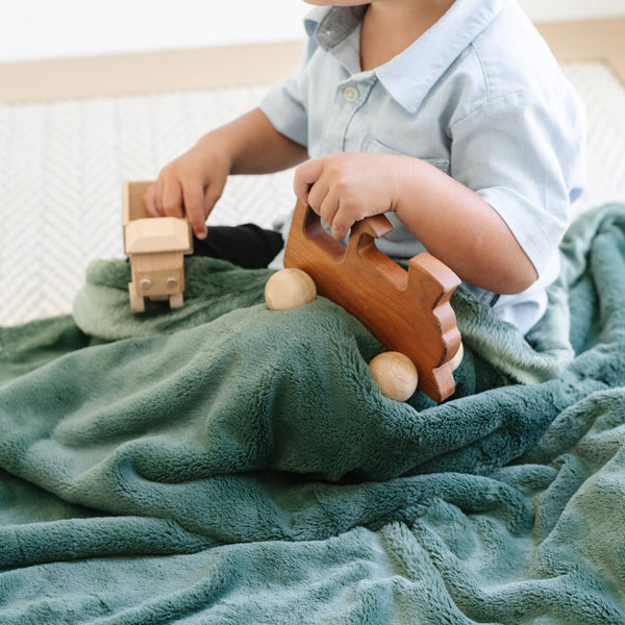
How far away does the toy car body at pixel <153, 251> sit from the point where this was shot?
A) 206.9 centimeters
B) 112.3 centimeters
B)
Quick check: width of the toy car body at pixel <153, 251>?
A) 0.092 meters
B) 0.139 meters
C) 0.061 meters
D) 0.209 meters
C)
